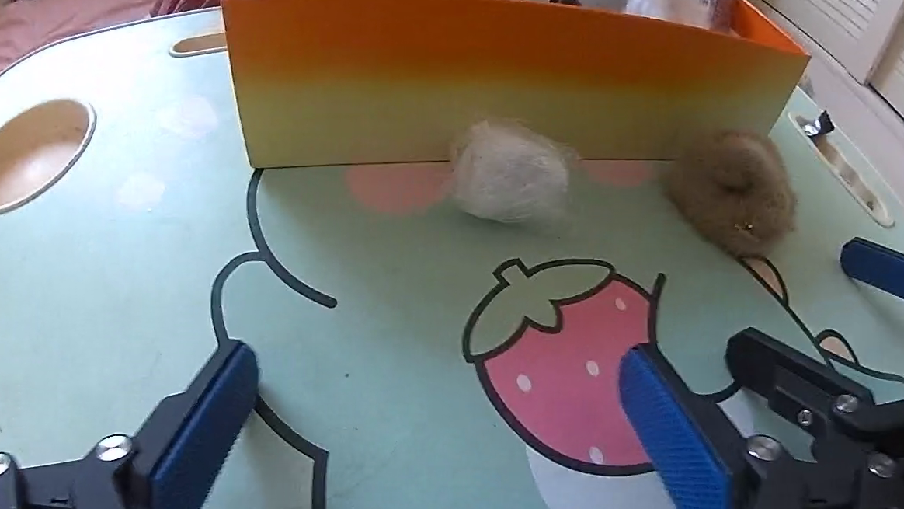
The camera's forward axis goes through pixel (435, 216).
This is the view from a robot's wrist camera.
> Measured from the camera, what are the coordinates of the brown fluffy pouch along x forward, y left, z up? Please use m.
(0.156, -0.112, 0.008)
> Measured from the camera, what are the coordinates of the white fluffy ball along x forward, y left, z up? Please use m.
(0.141, -0.022, 0.010)
